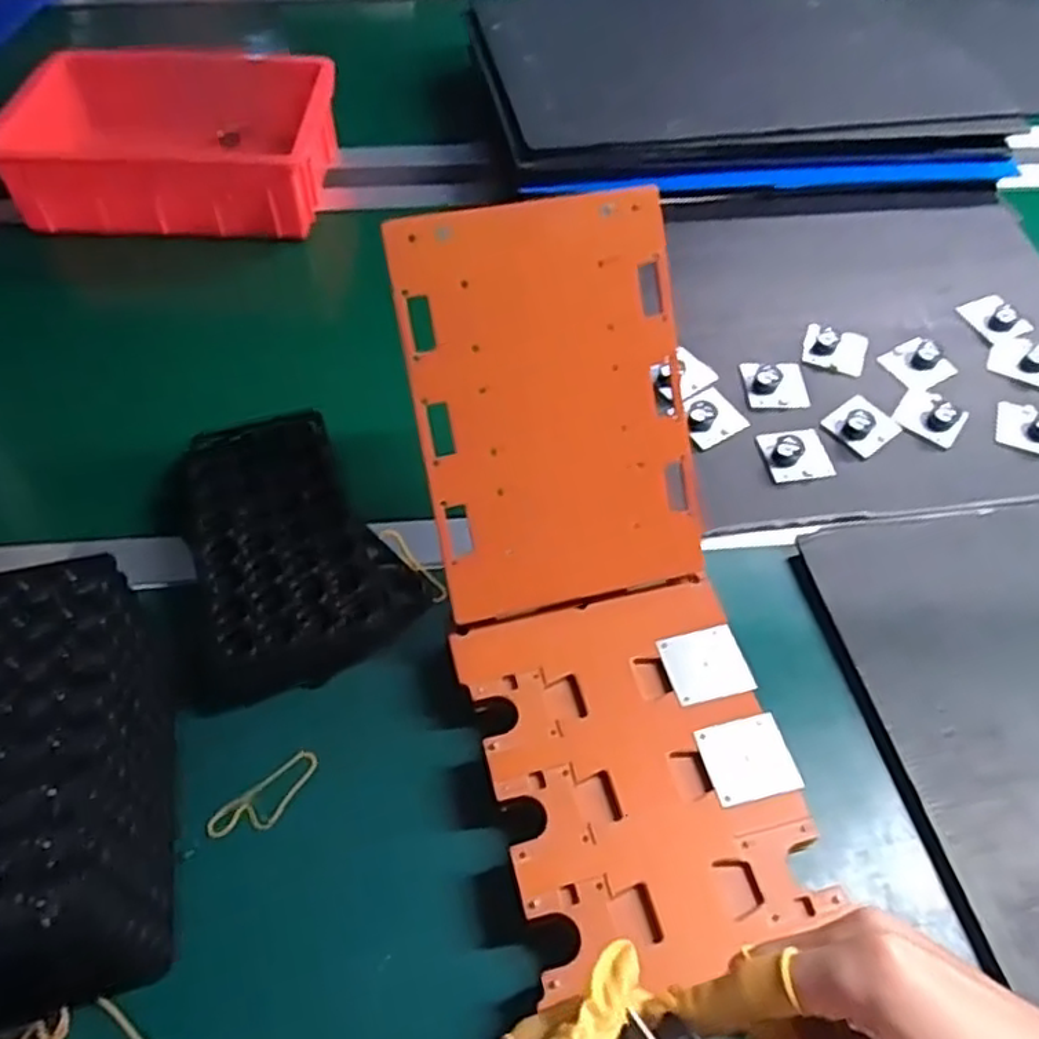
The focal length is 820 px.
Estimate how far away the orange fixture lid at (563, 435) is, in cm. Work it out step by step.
Edge pixels: (513, 203), (585, 601)
True span ~ 24.3 cm
Apparent span = sqrt((585 - 513)**2 + (601 - 203)**2) = 404 px
Distance = focal length * true span / apparent span = 820 * 24.3 / 404 = 49.3 cm
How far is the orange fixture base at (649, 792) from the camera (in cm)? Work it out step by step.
Edge pixels: (603, 599), (703, 980)
True span ~ 22.7 cm
Apparent span = sqrt((703 - 603)**2 + (980 - 599)**2) = 394 px
Distance = focal length * true span / apparent span = 820 * 22.7 / 394 = 47.2 cm
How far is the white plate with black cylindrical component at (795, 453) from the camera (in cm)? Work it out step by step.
Edge pixels: (756, 437), (835, 473)
True span ~ 6.7 cm
Apparent span = sqrt((835 - 756)**2 + (473 - 437)**2) = 87 px
Distance = focal length * true span / apparent span = 820 * 6.7 / 87 = 63.1 cm
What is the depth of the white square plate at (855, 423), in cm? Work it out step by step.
Edge pixels: (837, 407), (884, 446)
True span ~ 4.8 cm
Apparent span = sqrt((884 - 837)**2 + (446 - 407)**2) = 61 px
Distance = focal length * true span / apparent span = 820 * 4.8 / 61 = 64.5 cm
